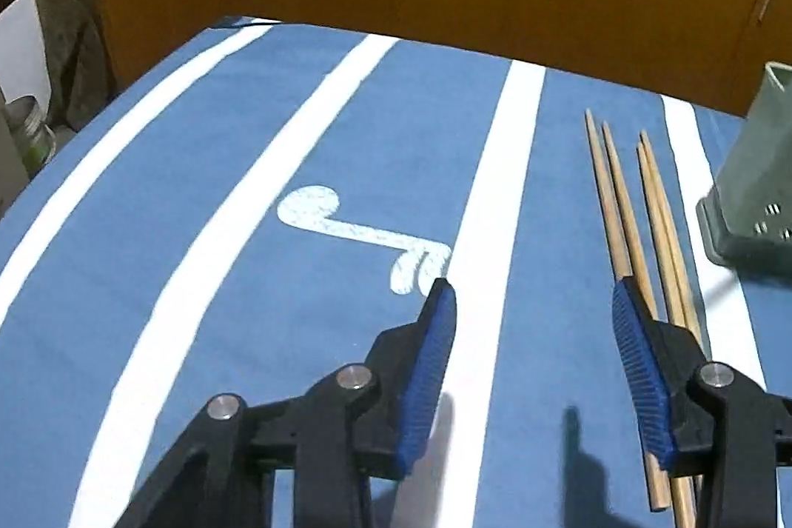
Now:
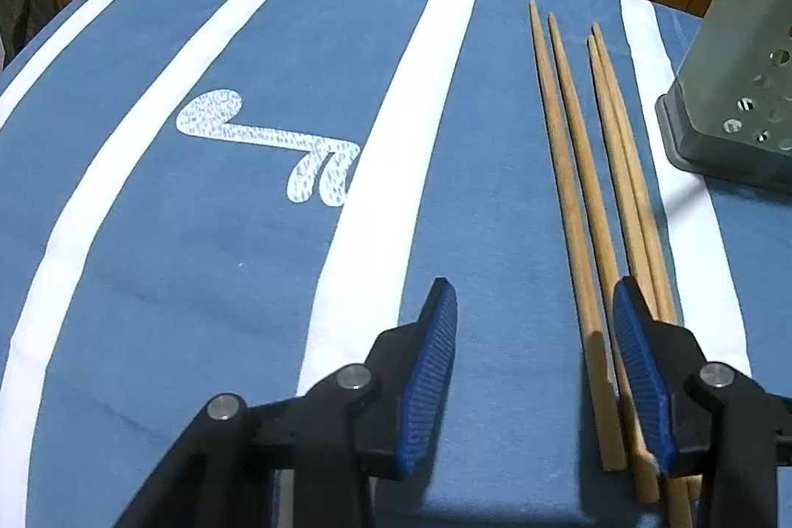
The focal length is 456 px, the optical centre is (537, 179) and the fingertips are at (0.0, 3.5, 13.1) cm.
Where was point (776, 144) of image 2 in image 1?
out of view
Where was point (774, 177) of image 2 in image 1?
out of view
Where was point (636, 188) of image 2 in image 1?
[680, 282]
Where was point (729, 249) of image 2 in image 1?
[758, 331]
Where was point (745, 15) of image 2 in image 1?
[772, 134]
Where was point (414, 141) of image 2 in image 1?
[495, 241]
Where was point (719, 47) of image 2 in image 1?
[750, 160]
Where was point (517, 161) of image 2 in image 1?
[581, 258]
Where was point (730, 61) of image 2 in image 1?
[759, 173]
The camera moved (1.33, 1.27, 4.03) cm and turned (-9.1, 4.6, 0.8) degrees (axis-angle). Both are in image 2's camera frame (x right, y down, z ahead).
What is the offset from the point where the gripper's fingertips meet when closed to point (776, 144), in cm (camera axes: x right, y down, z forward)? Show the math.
In image 1: out of view, so can't triangulate
Depth: about 20.8 cm
Right of the camera: about 12.1 cm
Down from the camera: about -1.8 cm
Offset = (right, down, depth) - fingertips = (12.1, -1.8, 20.8) - (0.0, 3.5, 13.1) = (12.1, -5.3, 7.7) cm
Would the fingertips close on that exact spot? no
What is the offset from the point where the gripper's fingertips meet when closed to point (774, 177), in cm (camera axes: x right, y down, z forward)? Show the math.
In image 1: out of view, so can't triangulate
Depth: about 22.3 cm
Right of the camera: about 12.9 cm
Down from the camera: about -0.1 cm
Offset = (right, down, depth) - fingertips = (12.9, -0.1, 22.3) - (0.0, 3.5, 13.1) = (12.9, -3.6, 9.2) cm
Would the fingertips close on that exact spot? no
